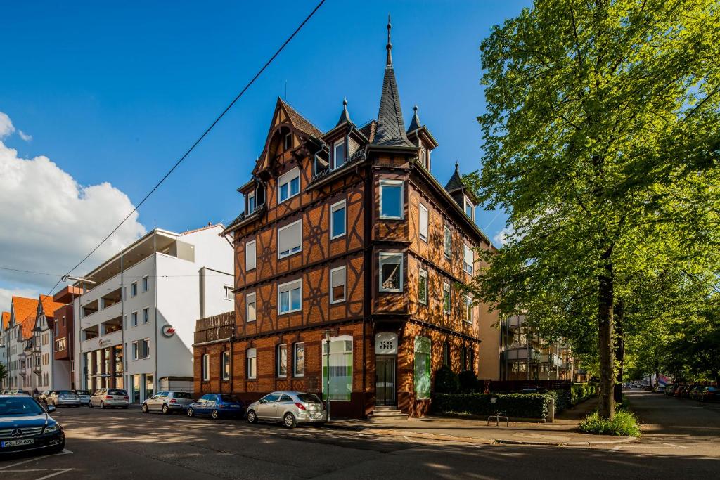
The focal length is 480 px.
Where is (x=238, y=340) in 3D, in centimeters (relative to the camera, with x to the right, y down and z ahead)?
(-725, 598, 2827)

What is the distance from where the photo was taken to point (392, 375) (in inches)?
793

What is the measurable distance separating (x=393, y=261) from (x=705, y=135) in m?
12.4

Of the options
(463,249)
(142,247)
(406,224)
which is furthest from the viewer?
(142,247)

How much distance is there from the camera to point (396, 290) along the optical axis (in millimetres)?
20359

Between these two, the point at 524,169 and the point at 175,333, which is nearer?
the point at 524,169

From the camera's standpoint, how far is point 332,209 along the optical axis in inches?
898

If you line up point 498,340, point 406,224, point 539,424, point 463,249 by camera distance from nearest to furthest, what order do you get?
1. point 539,424
2. point 406,224
3. point 463,249
4. point 498,340

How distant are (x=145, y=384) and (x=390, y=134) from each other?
30887 mm

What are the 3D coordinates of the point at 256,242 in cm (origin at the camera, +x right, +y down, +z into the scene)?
(-612, 12, 2805)

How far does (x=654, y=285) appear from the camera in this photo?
74.8ft

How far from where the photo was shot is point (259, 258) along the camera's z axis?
27.5 metres

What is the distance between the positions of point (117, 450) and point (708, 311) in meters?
28.8

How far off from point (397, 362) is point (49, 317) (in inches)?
2413

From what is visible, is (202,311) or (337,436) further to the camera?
(202,311)

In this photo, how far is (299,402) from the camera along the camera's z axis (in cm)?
1750

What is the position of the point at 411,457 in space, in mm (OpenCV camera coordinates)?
(1157, 4882, 10648)

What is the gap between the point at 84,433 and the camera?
15836 mm

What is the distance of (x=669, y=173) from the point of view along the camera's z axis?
36.3 ft

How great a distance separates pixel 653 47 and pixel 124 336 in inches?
1689

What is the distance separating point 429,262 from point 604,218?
405 inches

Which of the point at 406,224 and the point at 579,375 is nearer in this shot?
the point at 406,224

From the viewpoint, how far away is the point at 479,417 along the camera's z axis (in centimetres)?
1955
